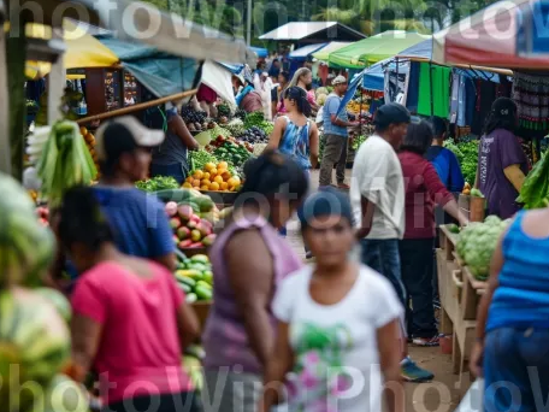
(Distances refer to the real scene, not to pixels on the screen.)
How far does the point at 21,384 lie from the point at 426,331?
22.1ft

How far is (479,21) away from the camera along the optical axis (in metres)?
6.47

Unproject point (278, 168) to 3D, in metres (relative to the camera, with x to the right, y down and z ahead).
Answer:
(0.02, -0.16, 4.41)

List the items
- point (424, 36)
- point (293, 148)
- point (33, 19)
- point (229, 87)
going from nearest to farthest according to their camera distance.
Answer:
point (33, 19), point (293, 148), point (229, 87), point (424, 36)

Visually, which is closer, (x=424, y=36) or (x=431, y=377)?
(x=431, y=377)

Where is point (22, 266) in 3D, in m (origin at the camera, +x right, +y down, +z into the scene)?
(-0.66, 0.16, 2.74)

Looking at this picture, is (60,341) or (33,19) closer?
(60,341)

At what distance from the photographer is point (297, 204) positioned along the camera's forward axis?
4573 mm

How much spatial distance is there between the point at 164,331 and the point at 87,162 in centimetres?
207

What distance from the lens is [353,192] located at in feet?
25.5

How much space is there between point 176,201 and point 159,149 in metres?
3.76

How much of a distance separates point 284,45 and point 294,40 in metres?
20.7

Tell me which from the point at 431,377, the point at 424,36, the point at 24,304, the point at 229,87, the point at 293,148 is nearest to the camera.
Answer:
the point at 24,304

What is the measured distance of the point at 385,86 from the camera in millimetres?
18378

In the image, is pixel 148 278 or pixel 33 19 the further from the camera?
pixel 33 19

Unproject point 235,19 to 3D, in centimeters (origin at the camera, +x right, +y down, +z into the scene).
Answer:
(-245, -1168, 6551)

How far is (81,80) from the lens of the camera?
56.6 ft

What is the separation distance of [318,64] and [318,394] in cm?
3650

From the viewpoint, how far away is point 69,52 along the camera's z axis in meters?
8.94

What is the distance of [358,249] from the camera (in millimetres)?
4234

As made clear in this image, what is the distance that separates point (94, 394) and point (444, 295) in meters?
5.17

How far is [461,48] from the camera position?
6.56 metres

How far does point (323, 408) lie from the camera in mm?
3737
